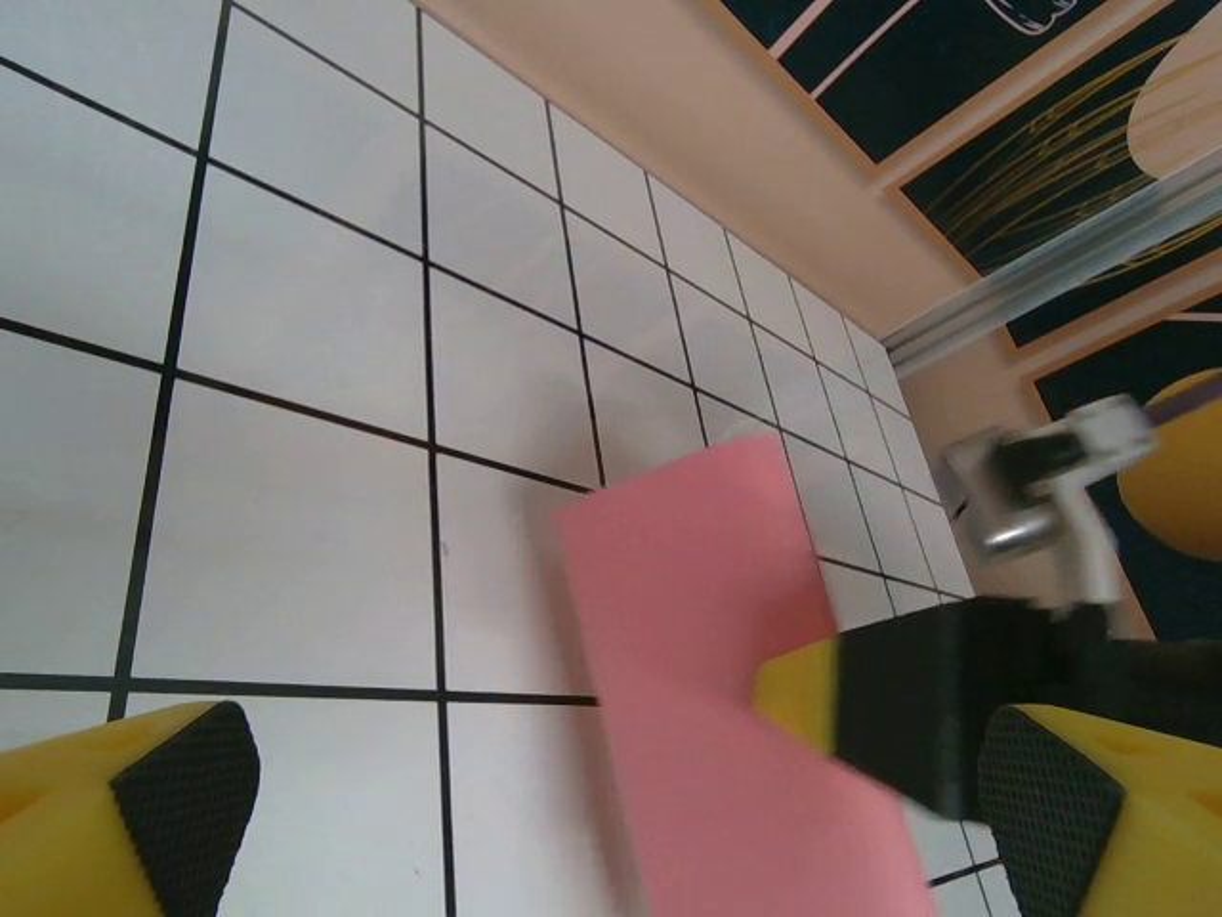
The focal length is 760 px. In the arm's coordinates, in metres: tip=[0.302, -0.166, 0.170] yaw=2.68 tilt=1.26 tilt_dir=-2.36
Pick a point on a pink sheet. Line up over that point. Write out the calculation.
Pink sheet: pixel (690, 558)
Where the gripper would land: (153, 884)
Error right in the picture ≈ 0.127 m
Error up in the picture ≈ 0.115 m
Picture right, in the arm's axes = (cos(yaw), sin(yaw)) = (cos(2.68), sin(2.68)) = (-0.895, 0.445)
Picture up, in the arm's axes = (-sin(yaw), cos(yaw)) = (-0.445, -0.895)
Move = error right * picture right + error up * picture up = 0.127 * (-0.895, 0.445) + 0.115 * (-0.445, -0.895) = (-0.165, -0.046) m
Goal = tip + move = (0.302, -0.166) + (-0.165, -0.046) = (0.137, -0.212) m
Distance to move = sqrt((-0.165)^2 + (-0.046)^2) = 0.171 m
Lined up before moving (within 0.02 m)? 0.171 >= 0.02, so no
